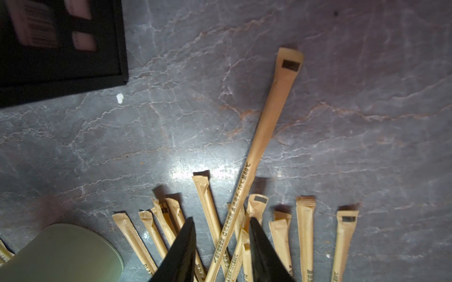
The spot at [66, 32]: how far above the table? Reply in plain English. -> Its height is 1.5 inches.
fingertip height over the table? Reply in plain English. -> The drop is 1.8 inches.
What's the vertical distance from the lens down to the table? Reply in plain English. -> The camera is at 4.4 inches.
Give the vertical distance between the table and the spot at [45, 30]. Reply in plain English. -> Its height is 1.9 inches.
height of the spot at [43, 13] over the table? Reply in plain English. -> It's 1.8 inches up.
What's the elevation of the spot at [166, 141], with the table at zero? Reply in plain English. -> Its height is 0.0 inches.
